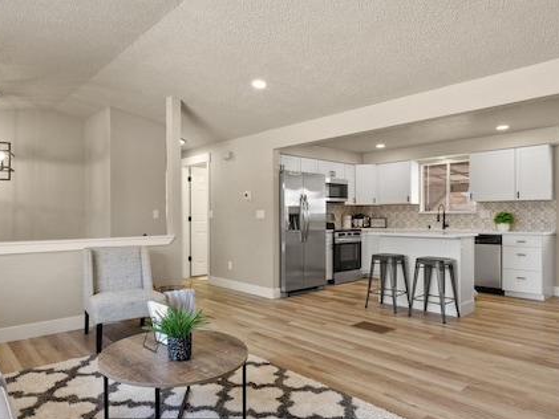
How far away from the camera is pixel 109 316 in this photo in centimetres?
318

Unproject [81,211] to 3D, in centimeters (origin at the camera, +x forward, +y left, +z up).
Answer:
(596, 305, -3)

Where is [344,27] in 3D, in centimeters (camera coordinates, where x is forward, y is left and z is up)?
(306, -46, 133)

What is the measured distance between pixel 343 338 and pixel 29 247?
3022mm

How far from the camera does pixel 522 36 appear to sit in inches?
118

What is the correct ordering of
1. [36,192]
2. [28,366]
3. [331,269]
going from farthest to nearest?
[331,269] → [36,192] → [28,366]

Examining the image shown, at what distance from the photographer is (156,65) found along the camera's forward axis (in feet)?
12.8

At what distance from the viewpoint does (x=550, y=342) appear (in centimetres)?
379

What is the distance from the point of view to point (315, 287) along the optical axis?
605 centimetres

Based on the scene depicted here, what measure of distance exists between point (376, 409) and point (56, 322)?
3000 mm

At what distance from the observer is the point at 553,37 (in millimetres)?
3003

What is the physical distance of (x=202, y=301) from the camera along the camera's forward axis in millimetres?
5261

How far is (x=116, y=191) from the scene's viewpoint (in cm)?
530

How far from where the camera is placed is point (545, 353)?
3503 millimetres

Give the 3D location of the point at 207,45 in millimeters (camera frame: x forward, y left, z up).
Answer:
(3476, 627, 1401)

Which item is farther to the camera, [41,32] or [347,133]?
[347,133]

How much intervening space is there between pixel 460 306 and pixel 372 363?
200cm

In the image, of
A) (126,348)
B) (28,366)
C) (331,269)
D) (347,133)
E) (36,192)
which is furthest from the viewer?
(331,269)

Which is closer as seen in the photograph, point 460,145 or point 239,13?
point 239,13

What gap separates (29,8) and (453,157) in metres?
6.15

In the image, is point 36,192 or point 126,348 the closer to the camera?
point 126,348

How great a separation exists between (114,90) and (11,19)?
193 centimetres

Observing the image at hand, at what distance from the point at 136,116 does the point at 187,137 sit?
0.97 metres
